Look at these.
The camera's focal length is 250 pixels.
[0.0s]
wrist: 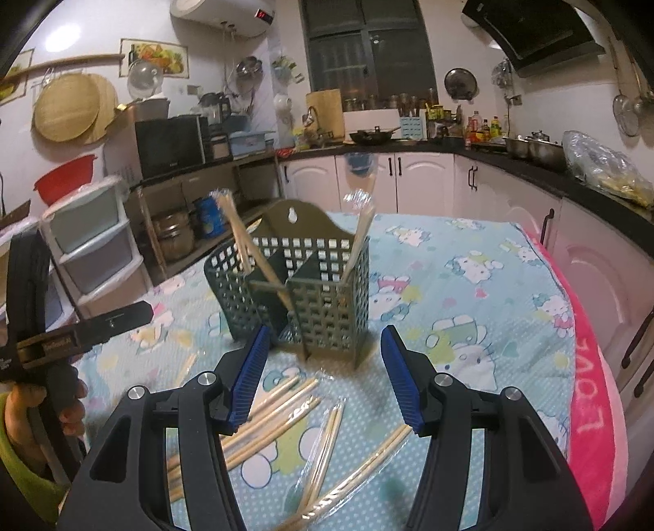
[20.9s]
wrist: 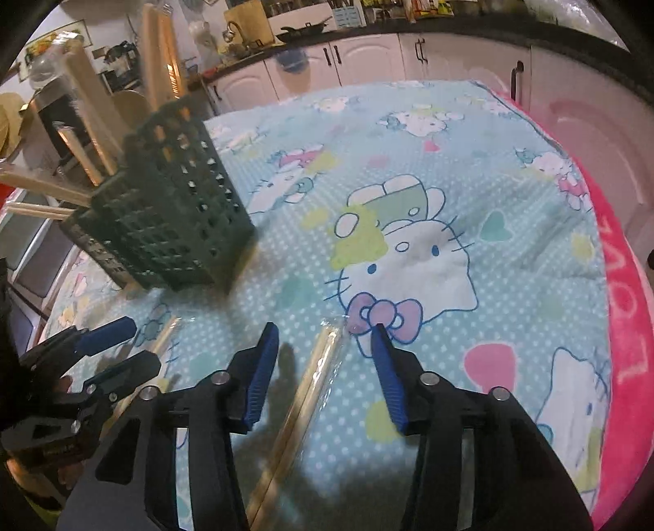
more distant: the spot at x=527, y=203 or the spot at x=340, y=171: The spot at x=340, y=171.
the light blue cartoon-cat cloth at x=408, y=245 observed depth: 6 inches.
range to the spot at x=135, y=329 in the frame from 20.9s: 6 inches.
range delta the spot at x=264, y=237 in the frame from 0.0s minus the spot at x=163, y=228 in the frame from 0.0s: -23 inches.
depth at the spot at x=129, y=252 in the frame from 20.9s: 6 inches.
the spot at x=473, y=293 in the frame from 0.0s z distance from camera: 13 inches.
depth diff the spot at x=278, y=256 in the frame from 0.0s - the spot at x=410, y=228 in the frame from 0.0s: -11 inches.
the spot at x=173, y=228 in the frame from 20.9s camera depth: 5 inches.
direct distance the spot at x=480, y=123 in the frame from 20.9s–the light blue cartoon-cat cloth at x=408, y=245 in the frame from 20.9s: 9 inches.
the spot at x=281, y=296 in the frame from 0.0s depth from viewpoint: 10 inches.
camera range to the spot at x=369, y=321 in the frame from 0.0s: 13 inches.
